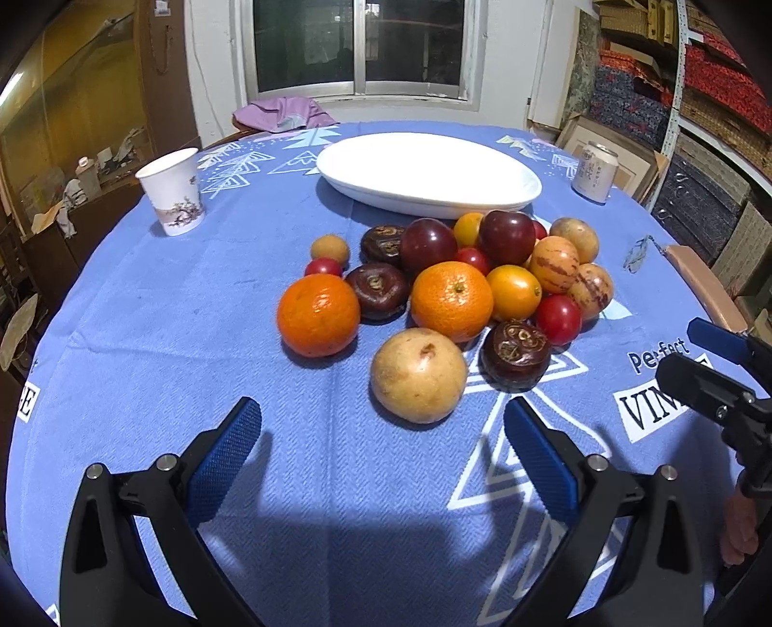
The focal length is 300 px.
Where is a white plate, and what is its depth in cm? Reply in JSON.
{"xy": [440, 177], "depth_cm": 33.1}
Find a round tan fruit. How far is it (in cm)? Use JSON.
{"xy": [419, 369], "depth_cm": 12.3}
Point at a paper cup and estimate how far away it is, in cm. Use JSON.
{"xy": [170, 179], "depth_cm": 21.6}
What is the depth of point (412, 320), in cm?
18.6
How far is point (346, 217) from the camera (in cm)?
26.9
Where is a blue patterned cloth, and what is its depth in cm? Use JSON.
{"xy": [350, 519], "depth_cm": 10.7}
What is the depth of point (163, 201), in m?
0.229
